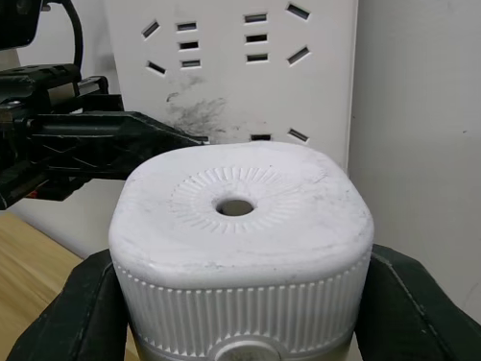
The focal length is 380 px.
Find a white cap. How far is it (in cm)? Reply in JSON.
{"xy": [244, 302], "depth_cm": 6.9}
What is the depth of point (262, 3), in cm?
12.5
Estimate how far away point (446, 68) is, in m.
0.135
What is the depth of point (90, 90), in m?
0.202
